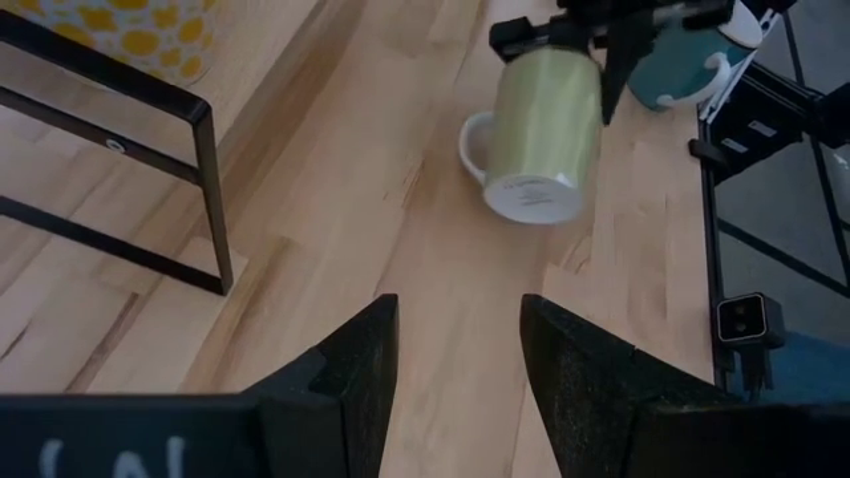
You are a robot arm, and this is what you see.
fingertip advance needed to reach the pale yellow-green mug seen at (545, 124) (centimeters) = 24.1
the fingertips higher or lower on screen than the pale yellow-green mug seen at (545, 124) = lower
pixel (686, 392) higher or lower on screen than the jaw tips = lower
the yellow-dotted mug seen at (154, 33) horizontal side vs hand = left
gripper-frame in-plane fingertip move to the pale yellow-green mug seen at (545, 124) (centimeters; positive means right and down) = (7.8, -2.9)
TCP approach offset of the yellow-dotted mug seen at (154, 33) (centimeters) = 8.1
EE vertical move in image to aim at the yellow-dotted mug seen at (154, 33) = up
